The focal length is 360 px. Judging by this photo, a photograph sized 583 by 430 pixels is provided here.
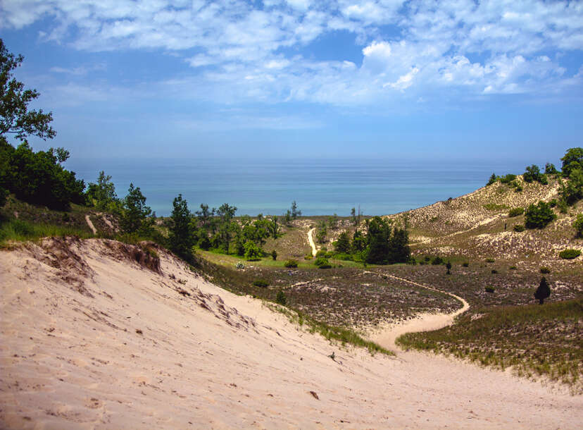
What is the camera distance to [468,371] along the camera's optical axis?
14383mm

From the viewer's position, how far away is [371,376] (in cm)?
1198

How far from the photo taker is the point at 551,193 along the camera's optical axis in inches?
2958

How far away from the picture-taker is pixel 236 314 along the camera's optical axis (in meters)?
14.2

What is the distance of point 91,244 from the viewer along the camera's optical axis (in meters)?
14.7

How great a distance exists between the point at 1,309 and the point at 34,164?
3314 cm

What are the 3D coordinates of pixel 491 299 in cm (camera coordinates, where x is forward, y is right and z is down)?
(3044, 1695, 712)

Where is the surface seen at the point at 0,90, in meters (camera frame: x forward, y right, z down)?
(17.09, -13.84, -5.91)

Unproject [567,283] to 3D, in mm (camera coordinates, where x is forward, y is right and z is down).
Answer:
(36062, 27709, 6813)

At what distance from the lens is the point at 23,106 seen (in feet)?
59.5

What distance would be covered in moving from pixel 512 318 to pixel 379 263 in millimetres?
39549

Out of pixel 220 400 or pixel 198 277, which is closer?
pixel 220 400

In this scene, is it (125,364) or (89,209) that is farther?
(89,209)

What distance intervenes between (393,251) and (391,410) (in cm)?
5399

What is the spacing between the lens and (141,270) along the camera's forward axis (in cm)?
1530

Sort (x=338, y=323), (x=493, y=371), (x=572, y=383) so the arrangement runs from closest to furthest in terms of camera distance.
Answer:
1. (x=572, y=383)
2. (x=493, y=371)
3. (x=338, y=323)

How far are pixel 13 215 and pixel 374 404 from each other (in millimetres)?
30710

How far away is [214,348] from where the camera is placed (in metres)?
9.05

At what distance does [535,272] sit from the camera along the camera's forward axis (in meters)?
43.6

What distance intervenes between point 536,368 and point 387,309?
13.0 m

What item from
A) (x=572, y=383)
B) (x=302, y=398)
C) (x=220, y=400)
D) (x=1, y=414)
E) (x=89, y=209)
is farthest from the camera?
(x=89, y=209)

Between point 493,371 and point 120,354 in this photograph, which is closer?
point 120,354

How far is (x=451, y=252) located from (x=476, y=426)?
60002mm
